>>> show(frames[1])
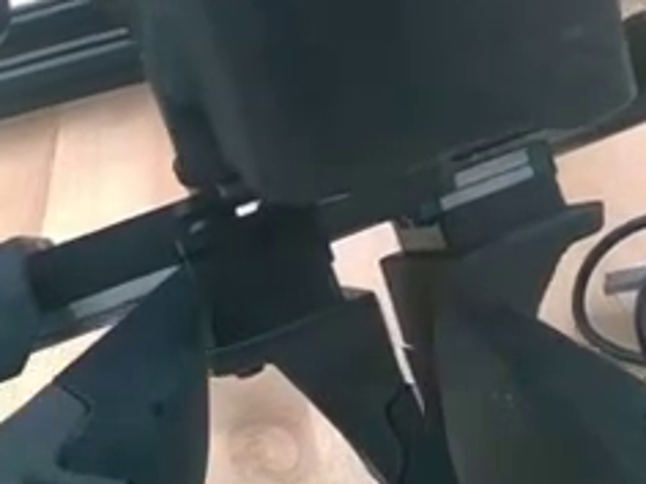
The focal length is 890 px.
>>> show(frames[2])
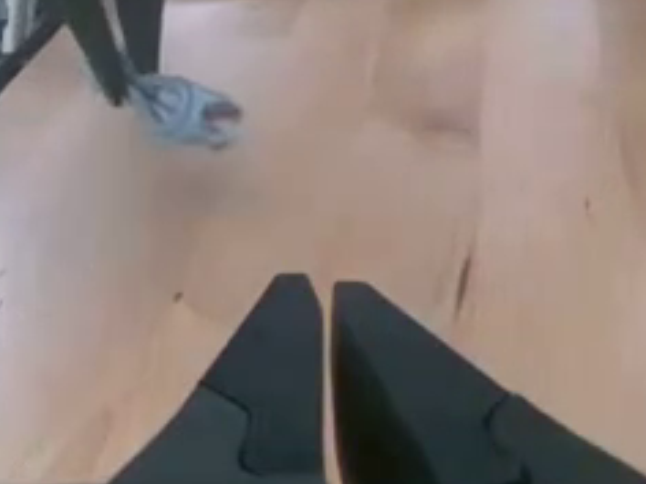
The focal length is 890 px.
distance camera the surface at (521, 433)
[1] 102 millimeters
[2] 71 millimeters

[2]

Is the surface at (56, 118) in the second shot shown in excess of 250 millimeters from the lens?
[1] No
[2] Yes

[2]

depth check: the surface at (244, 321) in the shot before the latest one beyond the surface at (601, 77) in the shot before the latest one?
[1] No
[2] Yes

[2]

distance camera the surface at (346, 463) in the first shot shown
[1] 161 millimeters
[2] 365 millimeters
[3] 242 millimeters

[3]

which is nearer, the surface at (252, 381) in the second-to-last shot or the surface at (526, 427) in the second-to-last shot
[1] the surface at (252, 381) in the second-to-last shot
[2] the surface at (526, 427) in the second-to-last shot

[2]

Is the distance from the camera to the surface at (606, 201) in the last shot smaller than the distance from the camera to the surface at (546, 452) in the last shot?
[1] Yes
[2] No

[2]

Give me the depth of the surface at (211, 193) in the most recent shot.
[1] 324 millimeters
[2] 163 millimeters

[1]

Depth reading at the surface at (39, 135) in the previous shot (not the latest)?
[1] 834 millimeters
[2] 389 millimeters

[2]

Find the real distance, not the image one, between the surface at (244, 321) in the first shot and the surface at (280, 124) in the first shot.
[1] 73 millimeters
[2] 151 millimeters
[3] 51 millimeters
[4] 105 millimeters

[3]

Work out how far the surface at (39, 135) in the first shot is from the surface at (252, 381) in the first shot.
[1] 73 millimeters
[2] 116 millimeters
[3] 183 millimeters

[3]

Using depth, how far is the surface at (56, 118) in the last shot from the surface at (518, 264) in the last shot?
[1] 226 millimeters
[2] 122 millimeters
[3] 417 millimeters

[1]

